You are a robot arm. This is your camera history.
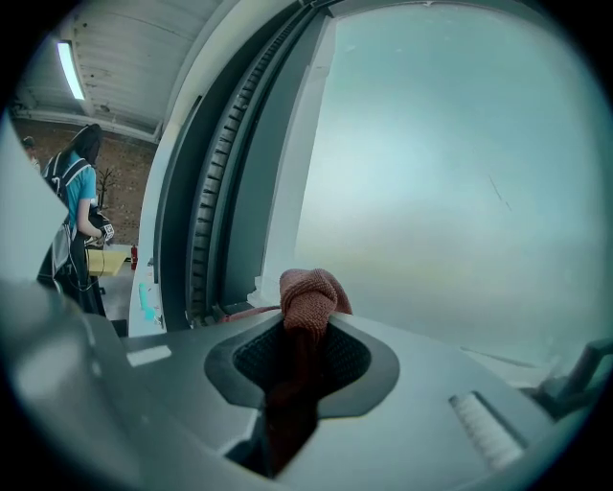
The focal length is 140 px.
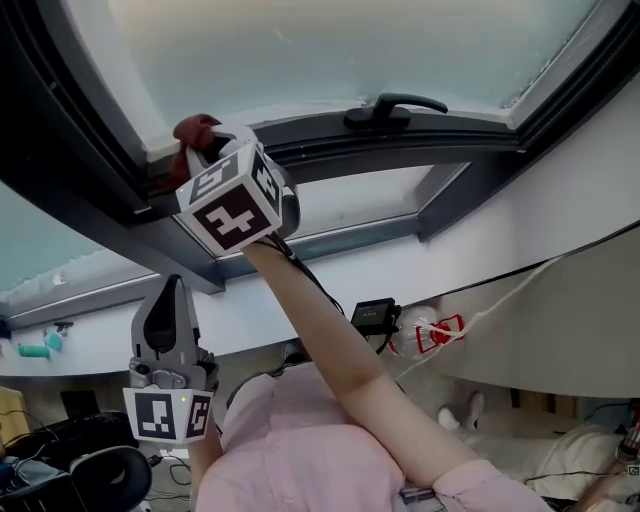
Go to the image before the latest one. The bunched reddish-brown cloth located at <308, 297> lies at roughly 8.9 centimeters from the camera.
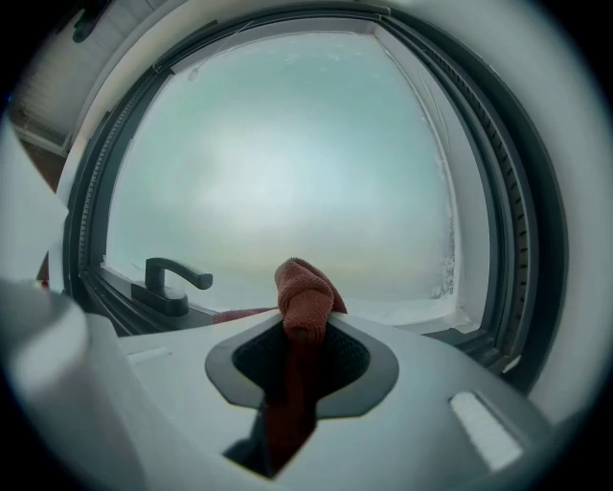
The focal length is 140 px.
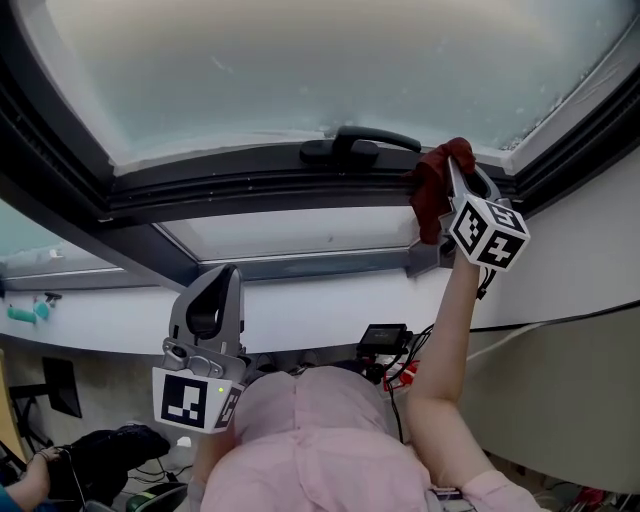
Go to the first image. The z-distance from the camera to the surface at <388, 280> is 10.3 centimeters.
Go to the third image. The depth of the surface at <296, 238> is 14.9 centimeters.
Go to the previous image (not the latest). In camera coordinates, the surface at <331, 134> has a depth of 15.5 centimeters.
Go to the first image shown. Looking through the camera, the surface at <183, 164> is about 12.0 centimeters away.
